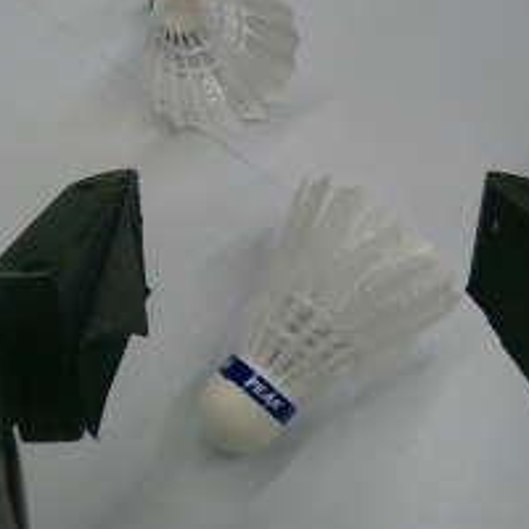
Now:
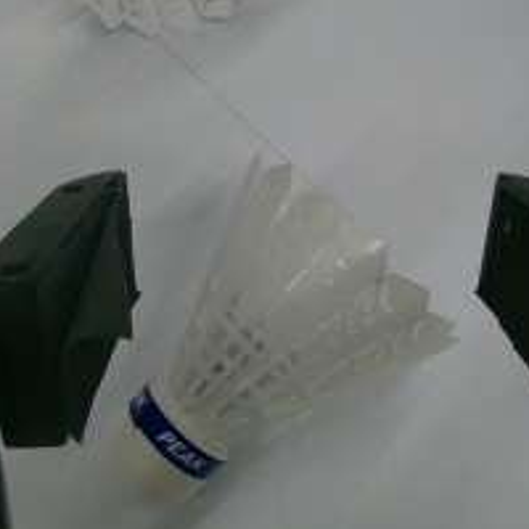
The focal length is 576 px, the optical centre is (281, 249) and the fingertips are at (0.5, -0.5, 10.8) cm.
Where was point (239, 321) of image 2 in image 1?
[301, 287]
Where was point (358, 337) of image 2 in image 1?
[389, 284]
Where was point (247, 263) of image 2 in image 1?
[302, 248]
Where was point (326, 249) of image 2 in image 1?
[360, 221]
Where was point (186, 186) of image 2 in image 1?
[242, 231]
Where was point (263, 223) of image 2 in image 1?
[311, 218]
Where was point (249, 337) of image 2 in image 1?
[310, 296]
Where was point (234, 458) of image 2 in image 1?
[302, 417]
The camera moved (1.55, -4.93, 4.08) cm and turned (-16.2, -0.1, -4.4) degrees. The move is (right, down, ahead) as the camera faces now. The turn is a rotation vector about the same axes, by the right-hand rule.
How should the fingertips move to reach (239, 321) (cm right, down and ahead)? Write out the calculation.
In image 1: (301, 287)
Lens distortion: small
Without the rotation = (301, 287) rotated by (16.2, 0.1, 4.4) degrees = (306, 124)
Shift in y = 124 - 321 = -197 px
Pixels from centre = 124 - 249 = -125 px
Depth = (focal length * move down - pixels from centre * move ahead) / shift = (576 * (-4.93) - (-125) * 4.08) / (-197) = (-2839.68 - (-510)) / (-197) = -2329.68 / (-197) = 11.8 cm
Right of the camera = (x - centre x) * depth / focal length = (239 - 281) * 11.8 / 576 = -0.9 cm
Down from the camera = (y - centre y) * depth / focal length = (321 - 249) * 11.8 / 576 = 1.5 cm
Offset = (right, down, depth) - fingertips = (-0.9, 1.5, 11.8) - (0.5, -0.5, 10.8) = (-1.4, 2.0, 1.0) cm
Between the fingers? no
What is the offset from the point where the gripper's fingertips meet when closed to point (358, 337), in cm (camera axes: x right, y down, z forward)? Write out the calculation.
In image 1: (389, 284)
Lens distortion: small
Without the rotation = (389, 284) rotated by (16.2, 0.1, 4.4) degrees = (396, 128)
Shift in y = 128 - 337 = -209 px
Pixels from centre = 128 - 249 = -121 px
Depth = (focal length * move down - pixels from centre * move ahead) / shift = (576 * (-4.93) - (-121) * 4.08) / (-209) = (-2839.68 - (-493.68)) / (-209) = -2346 / (-209) = 11.2 cm
Right of the camera = (x - centre x) * depth / focal length = (358 - 281) * 11.2 / 576 = 1.5 cm
Down from the camera = (y - centre y) * depth / focal length = (337 - 249) * 11.2 / 576 = 1.7 cm
Offset = (right, down, depth) - fingertips = (1.5, 1.7, 11.2) - (0.5, -0.5, 10.8) = (1.0, 2.2, 0.4) cm
Between the fingers? no
